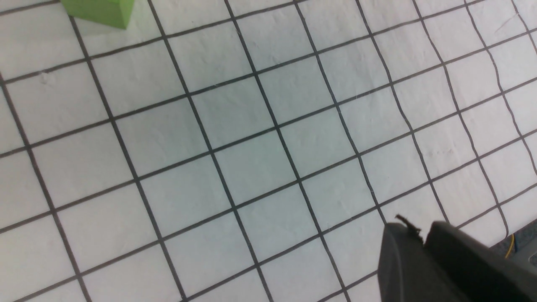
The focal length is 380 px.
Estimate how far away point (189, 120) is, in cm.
24.3
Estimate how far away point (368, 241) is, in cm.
26.5
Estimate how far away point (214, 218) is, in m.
0.24
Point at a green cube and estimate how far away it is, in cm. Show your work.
Location: (107, 11)
Edges: (69, 14), (130, 14)
Apparent span = 130 - 69 = 61 px
Real span ≈ 3.6 cm
Distance from the camera = focal length · real span / apparent span = 380 · 3.6 / 61 = 22.4 cm
